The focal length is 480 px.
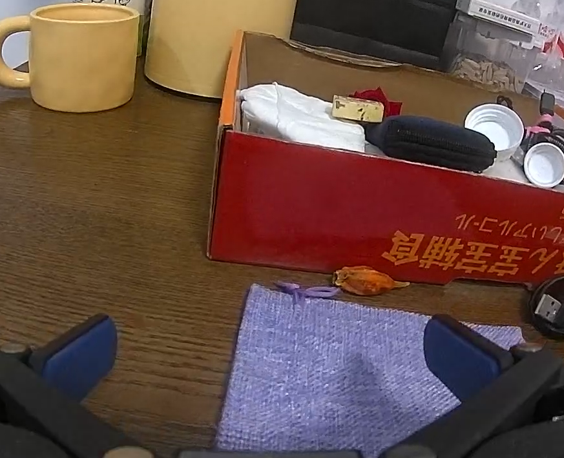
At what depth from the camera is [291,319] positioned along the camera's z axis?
0.207 m

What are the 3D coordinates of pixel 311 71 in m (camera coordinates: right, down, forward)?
(0.026, -0.137, 0.405)

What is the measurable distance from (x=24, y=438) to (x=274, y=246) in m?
0.179

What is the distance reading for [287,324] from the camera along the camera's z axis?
205mm

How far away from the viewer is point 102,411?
0.155 meters

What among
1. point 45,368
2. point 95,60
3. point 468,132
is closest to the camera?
point 45,368

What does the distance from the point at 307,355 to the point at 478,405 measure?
0.121m

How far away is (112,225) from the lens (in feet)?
0.814

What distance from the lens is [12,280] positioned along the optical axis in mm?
198

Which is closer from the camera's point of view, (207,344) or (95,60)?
(207,344)

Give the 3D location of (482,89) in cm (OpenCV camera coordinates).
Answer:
(19.2, -13.1, 41.9)

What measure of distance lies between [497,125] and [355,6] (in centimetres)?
28.6

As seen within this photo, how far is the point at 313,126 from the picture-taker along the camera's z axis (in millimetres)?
253

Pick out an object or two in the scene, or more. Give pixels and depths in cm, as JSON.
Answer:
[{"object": "purple cloth bag", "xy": [339, 369], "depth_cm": 18.8}, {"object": "yellow mug", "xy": [81, 57], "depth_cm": 33.3}, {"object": "dried orange flower", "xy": [365, 280], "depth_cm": 23.5}, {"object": "red cardboard box", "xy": [436, 221], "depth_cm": 22.7}]

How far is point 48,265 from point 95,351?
0.112m

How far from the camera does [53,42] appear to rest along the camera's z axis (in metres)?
0.323

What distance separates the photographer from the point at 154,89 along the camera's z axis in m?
0.430

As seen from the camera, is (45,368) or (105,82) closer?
(45,368)
